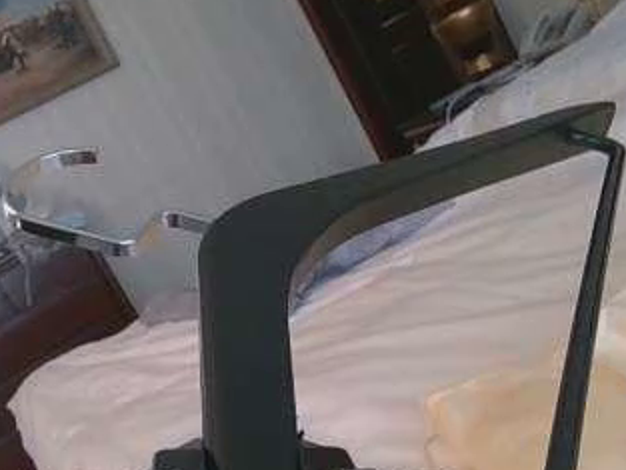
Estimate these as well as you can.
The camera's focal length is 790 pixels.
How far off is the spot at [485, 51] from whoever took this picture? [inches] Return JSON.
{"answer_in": 110.2}
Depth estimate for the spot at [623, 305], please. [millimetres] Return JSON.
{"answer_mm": 528}
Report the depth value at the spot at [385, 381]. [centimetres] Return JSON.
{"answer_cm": 68.1}
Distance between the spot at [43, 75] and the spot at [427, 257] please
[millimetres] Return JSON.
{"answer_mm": 2816}
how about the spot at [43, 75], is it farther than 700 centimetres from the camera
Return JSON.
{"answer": false}
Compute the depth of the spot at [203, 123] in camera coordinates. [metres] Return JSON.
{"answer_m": 3.702}
